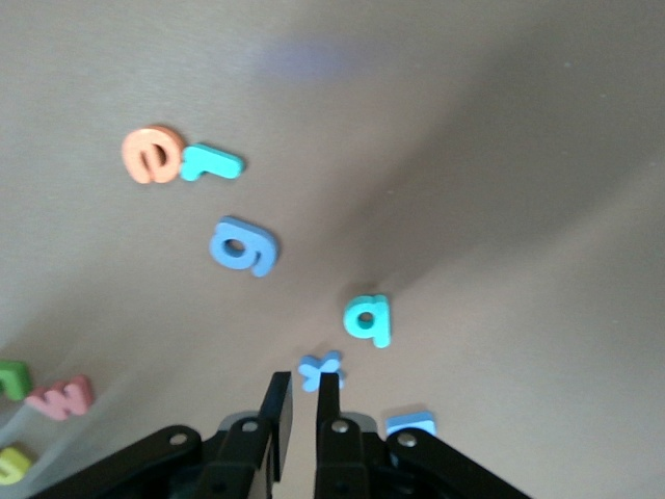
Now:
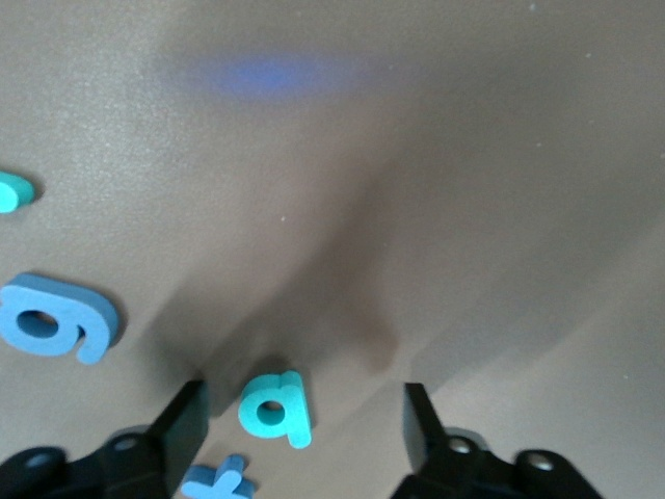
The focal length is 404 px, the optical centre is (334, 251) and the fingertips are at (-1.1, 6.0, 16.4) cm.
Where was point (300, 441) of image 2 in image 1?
[381, 342]
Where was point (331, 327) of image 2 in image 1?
[411, 266]
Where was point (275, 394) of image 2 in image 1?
[370, 308]
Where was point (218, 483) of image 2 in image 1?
[323, 367]
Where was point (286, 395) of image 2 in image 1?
[377, 309]
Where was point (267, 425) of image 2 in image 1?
[361, 329]
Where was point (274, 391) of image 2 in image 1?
[369, 305]
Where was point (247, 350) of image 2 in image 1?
[354, 277]
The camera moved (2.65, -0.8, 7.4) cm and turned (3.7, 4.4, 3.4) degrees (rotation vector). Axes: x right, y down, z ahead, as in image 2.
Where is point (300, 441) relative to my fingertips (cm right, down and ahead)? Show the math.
In image 1: (381, 342)
Lens distortion: small
Corrected for the turn = (381, 342) rotated by (-3.7, -4.4, -3.4) degrees = (356, 367)
Parallax in y = 367 - 441 = -74 px
Pixels from centre = 367 - 251 = 116 px
Depth = (focal length * move down - pixels from centre * move ahead) / parallax = (404 * (-0.8) - 116 * 7.4) / (-74) = (-323.2 - 858.4) / (-74) = -1181.6 / (-74) = 16.0 cm
Right of the camera = (x - centre x) * depth / focal length = (300 - 334) * 16.0 / 404 = -1.3 cm
Down from the camera = (y - centre y) * depth / focal length = (441 - 251) * 16.0 / 404 = 7.5 cm
Offset = (right, down, depth) - fingertips = (-1.3, 7.5, 16.0) - (-1.1, 6.0, 16.4) = (-0.2, 1.5, -0.4) cm
Between the fingers? maybe
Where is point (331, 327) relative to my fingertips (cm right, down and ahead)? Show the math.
In image 1: (411, 266)
Lens distortion: small
Corrected for the turn = (411, 266) rotated by (-3.7, -4.4, -3.4) degrees = (381, 288)
Parallax in x = 381 - 331 = 50 px
Pixels from centre = 381 - 334 = 47 px
Depth = (focal length * move right - pixels from centre * move ahead) / parallax = (404 * 2.65 - 47 * 7.4) / 50 = (1070.6 - 347.8) / 50 = 722.8 / 50 = 14.5 cm
Right of the camera = (x - centre x) * depth / focal length = (331 - 334) * 14.5 / 404 = -0.1 cm
Down from the camera = (y - centre y) * depth / focal length = (327 - 251) * 14.5 / 404 = 2.7 cm
Offset = (right, down, depth) - fingertips = (-0.1, 2.7, 14.5) - (-1.1, 6.0, 16.4) = (1.0, -3.3, -1.9) cm
Between the fingers? no
